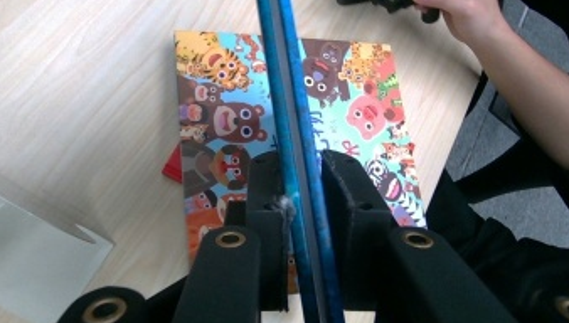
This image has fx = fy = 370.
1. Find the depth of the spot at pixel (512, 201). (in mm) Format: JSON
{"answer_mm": 1447}
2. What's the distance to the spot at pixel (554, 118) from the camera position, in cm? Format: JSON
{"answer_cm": 44.3}
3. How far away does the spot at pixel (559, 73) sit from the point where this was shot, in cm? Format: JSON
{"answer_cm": 43.4}
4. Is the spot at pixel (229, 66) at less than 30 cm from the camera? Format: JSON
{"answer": false}
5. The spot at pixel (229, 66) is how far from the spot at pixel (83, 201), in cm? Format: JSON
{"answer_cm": 19.1}
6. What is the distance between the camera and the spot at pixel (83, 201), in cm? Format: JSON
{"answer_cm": 32.6}
